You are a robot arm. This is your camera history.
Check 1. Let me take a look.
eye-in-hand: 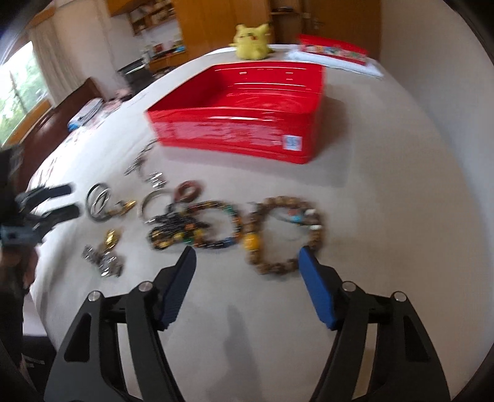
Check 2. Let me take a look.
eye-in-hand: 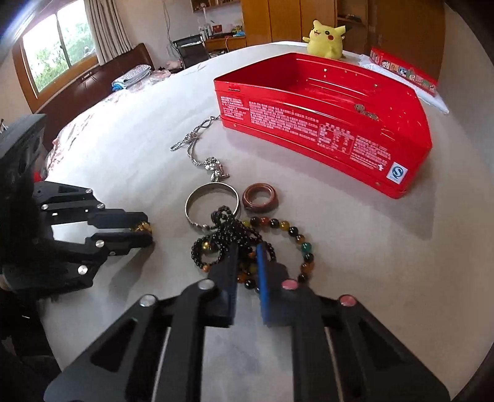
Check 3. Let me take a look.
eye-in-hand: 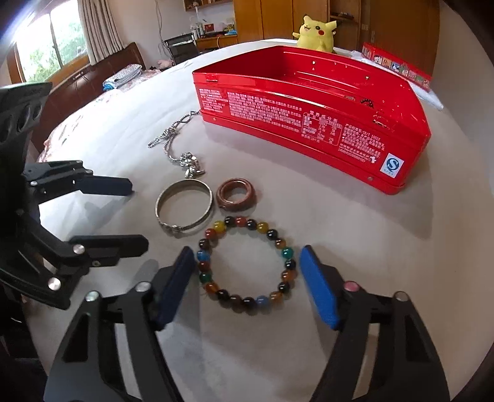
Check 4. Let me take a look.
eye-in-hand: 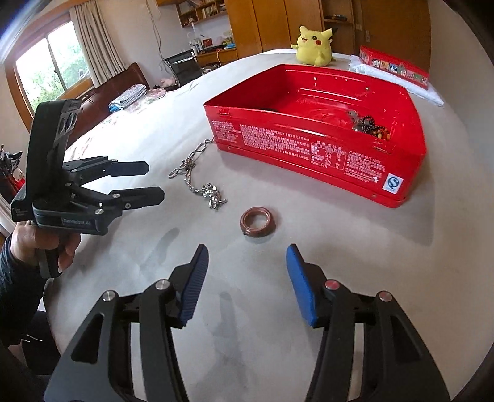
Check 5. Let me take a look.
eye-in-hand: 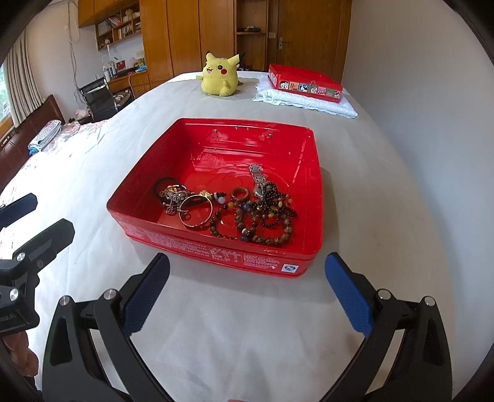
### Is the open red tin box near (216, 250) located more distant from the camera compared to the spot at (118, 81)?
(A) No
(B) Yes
A

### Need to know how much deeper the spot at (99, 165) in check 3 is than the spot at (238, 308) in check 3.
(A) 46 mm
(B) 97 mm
B

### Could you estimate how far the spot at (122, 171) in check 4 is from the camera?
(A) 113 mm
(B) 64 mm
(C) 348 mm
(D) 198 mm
D

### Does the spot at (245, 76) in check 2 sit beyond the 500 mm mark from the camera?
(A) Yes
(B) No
B

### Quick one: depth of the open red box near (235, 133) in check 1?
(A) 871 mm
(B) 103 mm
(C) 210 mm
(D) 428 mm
C

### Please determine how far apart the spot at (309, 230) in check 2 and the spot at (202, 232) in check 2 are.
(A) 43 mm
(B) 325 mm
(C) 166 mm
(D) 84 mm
D

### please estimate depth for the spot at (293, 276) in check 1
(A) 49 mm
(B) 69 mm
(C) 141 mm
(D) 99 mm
C

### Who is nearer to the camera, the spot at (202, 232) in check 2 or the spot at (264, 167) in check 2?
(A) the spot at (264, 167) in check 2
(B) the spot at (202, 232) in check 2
B

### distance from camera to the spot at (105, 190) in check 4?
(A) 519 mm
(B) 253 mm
B

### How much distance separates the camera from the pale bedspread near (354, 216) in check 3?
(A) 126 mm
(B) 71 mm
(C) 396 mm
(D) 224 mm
A

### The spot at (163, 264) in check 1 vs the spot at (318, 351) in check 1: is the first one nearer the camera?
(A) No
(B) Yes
A

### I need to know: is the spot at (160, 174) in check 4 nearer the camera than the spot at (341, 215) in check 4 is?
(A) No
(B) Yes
A

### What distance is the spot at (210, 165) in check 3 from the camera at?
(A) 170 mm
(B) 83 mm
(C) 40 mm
A

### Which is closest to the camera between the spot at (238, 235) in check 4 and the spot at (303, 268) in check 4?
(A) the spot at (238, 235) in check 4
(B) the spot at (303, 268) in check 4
B

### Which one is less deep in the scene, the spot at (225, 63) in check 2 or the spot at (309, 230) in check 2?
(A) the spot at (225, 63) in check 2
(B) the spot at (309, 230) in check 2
B

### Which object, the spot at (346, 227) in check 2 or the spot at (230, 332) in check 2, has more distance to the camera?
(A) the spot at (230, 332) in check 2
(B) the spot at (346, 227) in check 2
B

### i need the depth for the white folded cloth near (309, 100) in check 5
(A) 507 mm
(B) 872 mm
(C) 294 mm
A

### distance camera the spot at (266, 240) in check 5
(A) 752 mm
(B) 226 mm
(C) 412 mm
B

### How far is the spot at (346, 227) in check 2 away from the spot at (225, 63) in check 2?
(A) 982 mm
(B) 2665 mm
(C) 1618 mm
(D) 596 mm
D

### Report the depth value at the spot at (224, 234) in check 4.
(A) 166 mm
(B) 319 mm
A

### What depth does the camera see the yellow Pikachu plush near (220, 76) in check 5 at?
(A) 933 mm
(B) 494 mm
B

